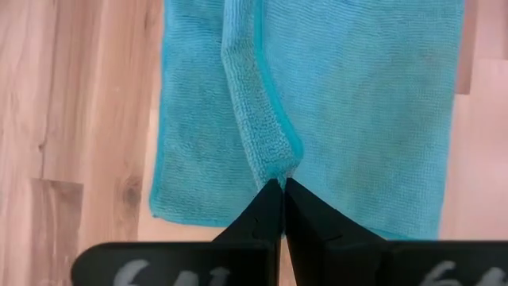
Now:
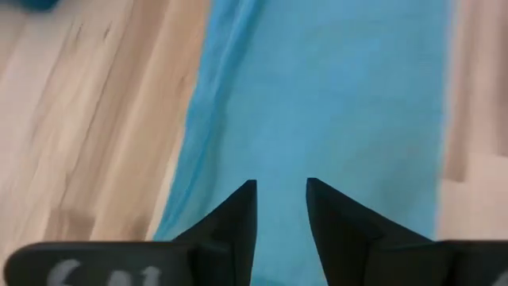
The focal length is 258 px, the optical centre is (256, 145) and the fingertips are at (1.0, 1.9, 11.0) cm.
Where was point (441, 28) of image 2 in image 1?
out of view
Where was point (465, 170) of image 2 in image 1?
[471, 80]
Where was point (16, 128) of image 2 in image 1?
out of view
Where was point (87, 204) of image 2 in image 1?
[71, 172]
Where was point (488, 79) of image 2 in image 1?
out of view
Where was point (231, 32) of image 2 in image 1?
out of view
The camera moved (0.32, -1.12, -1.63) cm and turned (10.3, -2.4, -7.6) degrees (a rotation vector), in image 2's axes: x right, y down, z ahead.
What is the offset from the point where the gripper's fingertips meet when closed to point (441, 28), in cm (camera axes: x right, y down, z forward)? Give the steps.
Same point in image 1: out of view, so can't triangulate
Depth ≈ 21.0 cm
Right of the camera ≈ 15.3 cm
Down from the camera ≈ -9.7 cm
Offset = (right, down, depth) - fingertips = (15.3, -9.7, 21.0) - (1.0, 1.9, 11.0) = (14.3, -11.6, 10.0) cm
Between the fingers? no
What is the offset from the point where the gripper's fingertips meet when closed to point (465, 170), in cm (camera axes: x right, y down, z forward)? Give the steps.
Same point in image 1: (471, 80)
Lens distortion: small
Without the rotation = (471, 80) rotated by (-10.3, 2.4, 7.6) degrees = (489, 156)
Parallax in x = 489 - 465 = 24 px
Pixels from centre = 489 - 256 = 233 px
Depth = (focal length · move right - pixels from centre · move ahead) / parallax = (258 · 0.32 - 233 · (-1.63)) / 24 = (82.56 - (-379.79)) / 24 = 462.35 / 24 = 19.3 cm
Right of the camera ≈ 15.9 cm
Down from the camera ≈ 1.9 cm
Offset = (right, down, depth) - fingertips = (15.9, 1.9, 19.3) - (1.0, 1.9, 11.0) = (14.9, 0.0, 8.3) cm
Between the fingers? no
